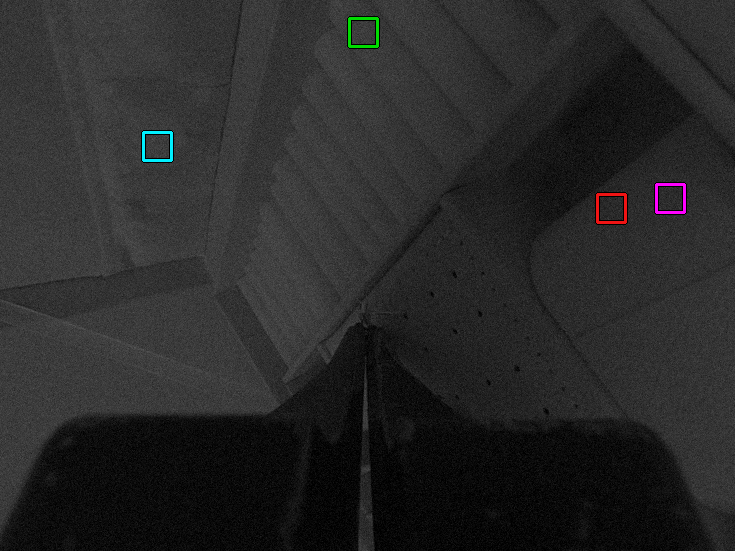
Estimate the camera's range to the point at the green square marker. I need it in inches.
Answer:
The estimated depth of the point at the green square marker from the camera is 4.6 inches.
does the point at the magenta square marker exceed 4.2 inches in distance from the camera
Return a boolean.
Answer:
False
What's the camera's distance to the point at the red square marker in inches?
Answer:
The camera sees the point at the red square marker at a depth of 3.3 inches.
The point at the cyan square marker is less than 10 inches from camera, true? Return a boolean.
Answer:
True
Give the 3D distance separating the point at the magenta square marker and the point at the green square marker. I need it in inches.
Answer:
In the real scene, the point at the magenta square marker and the point at the green square marker are separated by 3.3 inches, point to point.
